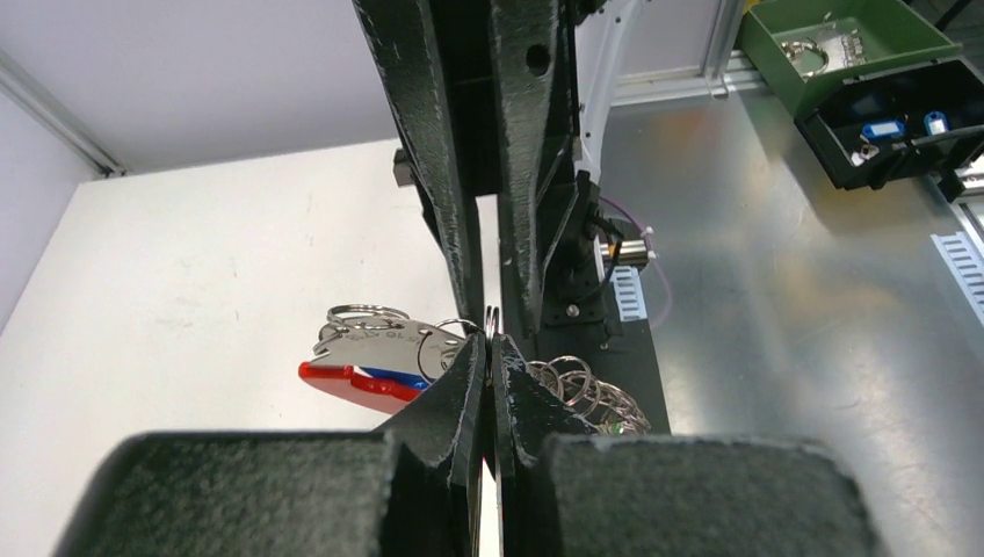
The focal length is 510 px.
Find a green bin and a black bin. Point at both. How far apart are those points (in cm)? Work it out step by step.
Green bin: pixel (903, 41), depth ≈ 67.1 cm
Black bin: pixel (896, 95), depth ≈ 62.9 cm
Gap across the image ≈ 9.9 cm
Depth gap = 67.1 − 62.9 = 4.2 cm
Total distance = √(gap across the image² + depth gap²) = √(9.9² + 4.2²) = 10.8 cm
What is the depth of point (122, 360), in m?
0.635
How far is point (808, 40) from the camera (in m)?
0.749
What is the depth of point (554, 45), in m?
0.149
